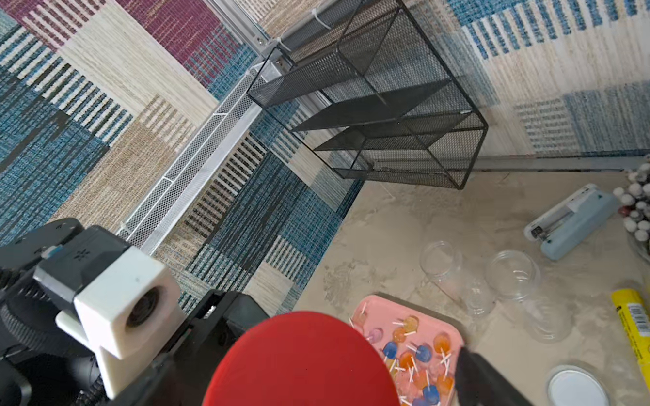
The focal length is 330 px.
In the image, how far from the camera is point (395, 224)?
0.710m

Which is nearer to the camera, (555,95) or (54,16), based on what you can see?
(555,95)

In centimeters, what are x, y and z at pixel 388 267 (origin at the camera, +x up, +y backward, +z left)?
(-11.8, -65.5, -12.5)

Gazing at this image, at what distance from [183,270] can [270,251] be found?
8.06 inches

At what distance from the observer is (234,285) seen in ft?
2.555

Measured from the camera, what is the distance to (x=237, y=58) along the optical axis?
733 millimetres

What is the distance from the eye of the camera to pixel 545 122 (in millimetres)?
517

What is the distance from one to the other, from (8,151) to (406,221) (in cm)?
73.0

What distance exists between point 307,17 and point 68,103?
45.2cm

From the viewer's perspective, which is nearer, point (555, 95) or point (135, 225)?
point (555, 95)

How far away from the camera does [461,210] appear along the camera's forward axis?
0.613 metres

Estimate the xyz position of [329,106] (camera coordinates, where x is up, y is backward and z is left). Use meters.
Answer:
(0.203, -0.728, -0.010)

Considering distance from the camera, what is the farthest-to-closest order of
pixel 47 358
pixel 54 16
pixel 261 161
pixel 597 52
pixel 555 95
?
pixel 261 161 → pixel 54 16 → pixel 555 95 → pixel 597 52 → pixel 47 358

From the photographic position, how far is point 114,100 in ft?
2.002

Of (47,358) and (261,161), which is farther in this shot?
(261,161)

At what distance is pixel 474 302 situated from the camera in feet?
1.636

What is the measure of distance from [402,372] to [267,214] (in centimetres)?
45.1

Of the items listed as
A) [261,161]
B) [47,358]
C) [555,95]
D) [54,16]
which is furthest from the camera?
[261,161]

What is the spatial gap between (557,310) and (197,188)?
1.936 ft

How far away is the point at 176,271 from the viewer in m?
0.704

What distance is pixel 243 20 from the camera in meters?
0.699

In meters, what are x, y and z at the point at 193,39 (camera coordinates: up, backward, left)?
(0.326, -0.677, 0.281)

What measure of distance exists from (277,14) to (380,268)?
51.9 centimetres
